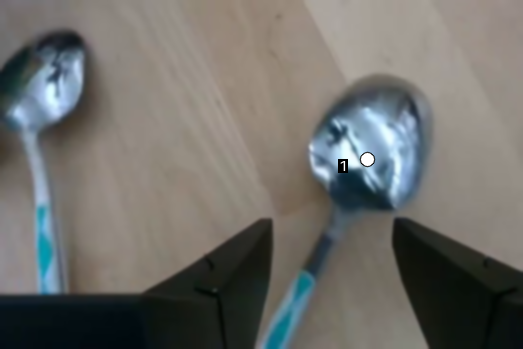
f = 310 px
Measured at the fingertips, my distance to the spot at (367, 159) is 1.1 inches.
